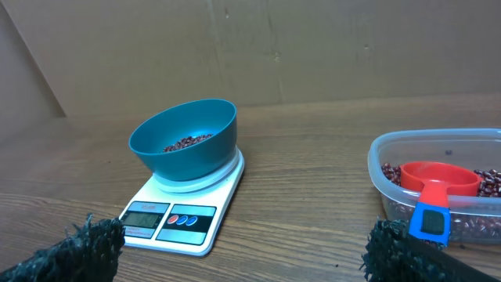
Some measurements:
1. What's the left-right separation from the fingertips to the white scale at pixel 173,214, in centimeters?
For the white scale at pixel 173,214: 10.3 cm to the left.
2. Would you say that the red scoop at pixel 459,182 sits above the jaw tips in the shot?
Yes.
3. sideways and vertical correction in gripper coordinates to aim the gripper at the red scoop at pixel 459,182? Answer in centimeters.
In gripper coordinates, pointing the fingers straight at the red scoop at pixel 459,182 calls for a shift of 21.0 cm to the right and 7.2 cm down.
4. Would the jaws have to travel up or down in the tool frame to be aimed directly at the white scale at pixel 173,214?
To aim directly at the white scale at pixel 173,214, the end effector must shift, in its own frame, down.
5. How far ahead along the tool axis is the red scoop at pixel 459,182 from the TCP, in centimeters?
About 14.1 cm, forward only.
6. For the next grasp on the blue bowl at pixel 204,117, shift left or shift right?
Left, that's it.
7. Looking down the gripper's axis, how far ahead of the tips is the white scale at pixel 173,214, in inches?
Around 7.8 in to go.
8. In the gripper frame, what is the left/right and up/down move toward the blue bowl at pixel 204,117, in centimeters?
The in-plane displacement from the gripper axis to the blue bowl at pixel 204,117 amounts to 8.2 cm to the left and 8.3 cm down.
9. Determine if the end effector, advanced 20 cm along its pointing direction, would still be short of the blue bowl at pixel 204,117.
Yes.
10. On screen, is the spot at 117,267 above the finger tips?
No.
